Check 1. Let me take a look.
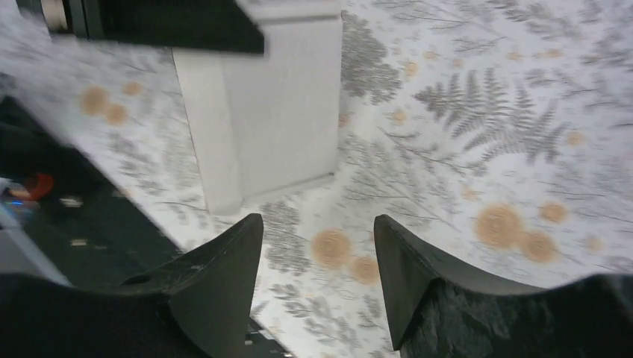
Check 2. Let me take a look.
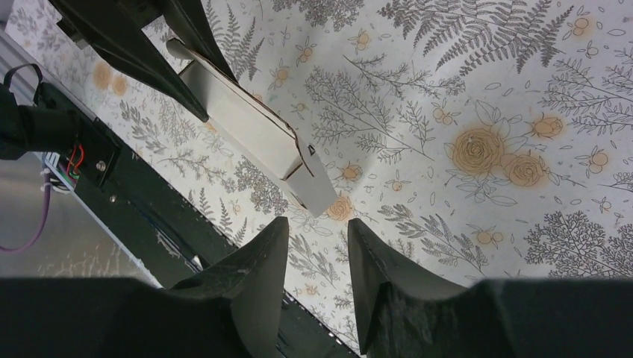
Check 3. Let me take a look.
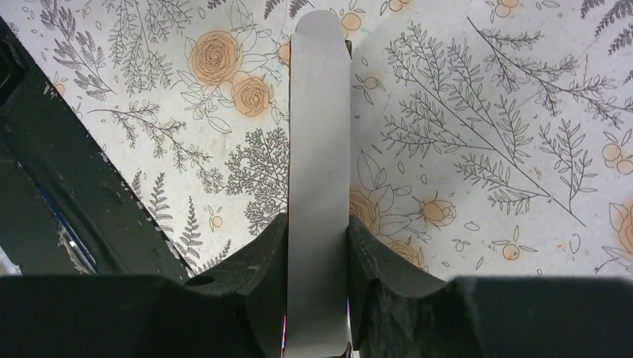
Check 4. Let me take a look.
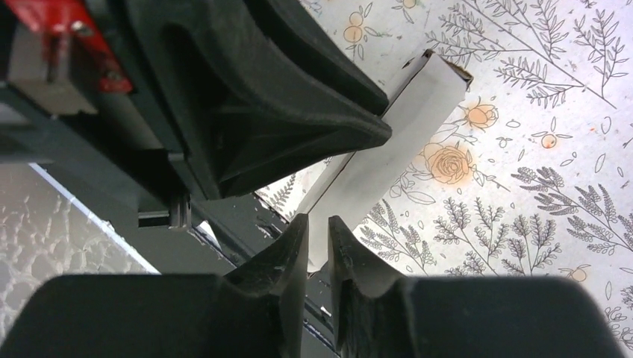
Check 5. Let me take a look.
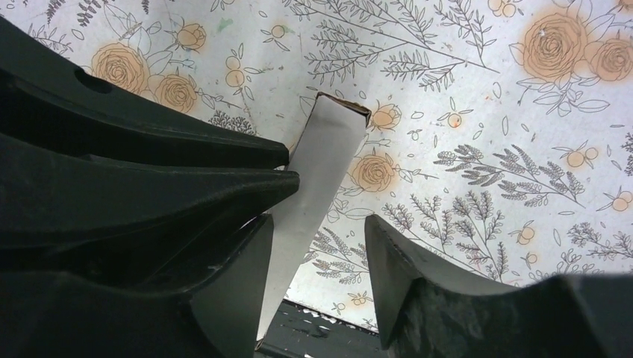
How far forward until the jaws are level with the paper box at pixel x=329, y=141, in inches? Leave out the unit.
1
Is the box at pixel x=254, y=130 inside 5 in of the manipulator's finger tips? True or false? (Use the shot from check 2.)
True
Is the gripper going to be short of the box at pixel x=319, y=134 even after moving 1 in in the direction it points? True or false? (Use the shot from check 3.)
False
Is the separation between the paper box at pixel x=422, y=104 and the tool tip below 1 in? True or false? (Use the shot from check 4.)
False
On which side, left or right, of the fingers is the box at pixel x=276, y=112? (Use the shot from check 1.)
left
